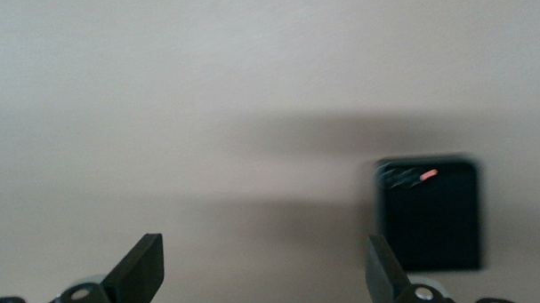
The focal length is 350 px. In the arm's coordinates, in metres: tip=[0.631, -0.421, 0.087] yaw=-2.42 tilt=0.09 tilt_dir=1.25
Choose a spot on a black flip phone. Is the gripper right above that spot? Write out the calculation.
Black flip phone: at (428, 217)
Going straight down, the gripper lands at: (283, 178)
Error right in the picture ≈ 0.094 m
Error up in the picture ≈ -0.012 m
Picture right, in the arm's axes = (cos(yaw), sin(yaw)) = (cos(-2.42), sin(-2.42)) = (-0.751, -0.661)
Picture up, in the arm's axes = (-sin(yaw), cos(yaw)) = (0.661, -0.751)
Move = error right × picture right + error up × picture up = 0.094 × (-0.751, -0.661) + (-0.012) × (0.661, -0.751) = (-0.079, -0.053) m
Goal = tip + move = (0.631, -0.421) + (-0.079, -0.053) = (0.552, -0.474) m
Length of the move = √((-0.079)² + (-0.053)²) = 0.095 m
Lined up (within 0.02 m)? 0.095 ≥ 0.02, so no
